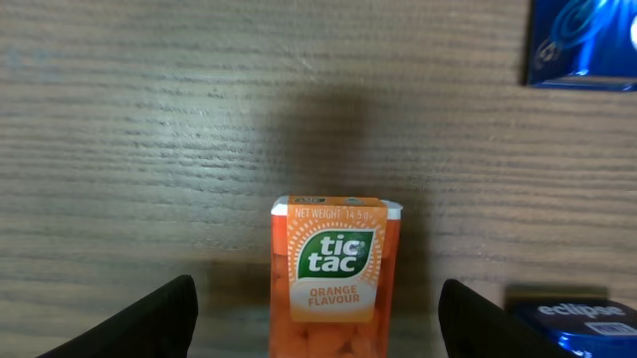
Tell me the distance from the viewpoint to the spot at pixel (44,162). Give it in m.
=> about 0.099 m
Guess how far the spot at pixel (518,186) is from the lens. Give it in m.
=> about 0.112 m
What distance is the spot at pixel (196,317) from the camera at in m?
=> about 0.105 m
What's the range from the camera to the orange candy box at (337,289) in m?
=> about 0.086 m
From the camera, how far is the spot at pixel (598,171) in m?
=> about 0.113 m
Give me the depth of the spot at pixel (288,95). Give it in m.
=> about 0.102 m
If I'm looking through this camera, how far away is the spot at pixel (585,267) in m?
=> about 0.117 m
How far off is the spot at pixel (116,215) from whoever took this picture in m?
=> about 0.102 m
